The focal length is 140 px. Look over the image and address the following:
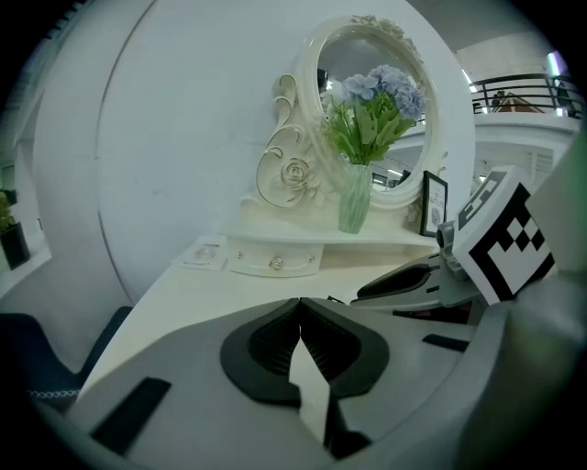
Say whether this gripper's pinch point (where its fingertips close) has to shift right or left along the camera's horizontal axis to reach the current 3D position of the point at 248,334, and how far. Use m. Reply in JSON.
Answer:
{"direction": "left", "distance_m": 0.031}

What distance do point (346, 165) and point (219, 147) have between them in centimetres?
30.2

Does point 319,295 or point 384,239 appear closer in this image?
point 319,295

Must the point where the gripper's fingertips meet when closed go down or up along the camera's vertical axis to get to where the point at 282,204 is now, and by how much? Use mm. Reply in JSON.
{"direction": "up", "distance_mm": 120}

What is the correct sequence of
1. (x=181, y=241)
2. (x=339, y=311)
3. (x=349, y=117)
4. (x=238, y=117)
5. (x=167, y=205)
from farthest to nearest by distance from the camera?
(x=181, y=241) → (x=167, y=205) → (x=238, y=117) → (x=349, y=117) → (x=339, y=311)

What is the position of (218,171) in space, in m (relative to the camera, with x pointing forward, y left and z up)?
(0.297, 0.187, 0.151)

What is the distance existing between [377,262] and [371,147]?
0.948 feet

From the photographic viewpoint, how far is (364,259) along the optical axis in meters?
0.359

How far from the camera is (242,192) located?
0.318m

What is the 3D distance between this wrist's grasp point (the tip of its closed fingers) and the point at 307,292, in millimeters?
123

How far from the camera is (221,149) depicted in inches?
10.97

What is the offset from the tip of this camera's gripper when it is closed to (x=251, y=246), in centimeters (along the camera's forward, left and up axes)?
(10.8, 7.8, 3.2)

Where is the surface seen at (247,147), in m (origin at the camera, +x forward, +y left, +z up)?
(0.284, 0.112, 0.200)

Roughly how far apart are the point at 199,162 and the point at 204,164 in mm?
15

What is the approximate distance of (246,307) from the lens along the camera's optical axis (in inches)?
6.99

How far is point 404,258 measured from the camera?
1.268 feet

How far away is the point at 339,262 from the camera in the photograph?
32.7 centimetres

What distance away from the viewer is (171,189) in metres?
0.290

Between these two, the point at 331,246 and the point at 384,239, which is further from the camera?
the point at 331,246

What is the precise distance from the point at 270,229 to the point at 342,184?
20.2 centimetres

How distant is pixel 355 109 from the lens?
160mm

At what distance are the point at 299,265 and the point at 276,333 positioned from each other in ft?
0.572

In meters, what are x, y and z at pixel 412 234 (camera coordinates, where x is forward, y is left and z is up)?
(0.339, -0.346, -0.004)

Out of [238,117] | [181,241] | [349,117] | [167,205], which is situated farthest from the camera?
[181,241]

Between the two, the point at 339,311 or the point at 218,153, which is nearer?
the point at 339,311

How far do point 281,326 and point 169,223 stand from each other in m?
0.436

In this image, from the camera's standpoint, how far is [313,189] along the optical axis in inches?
12.56
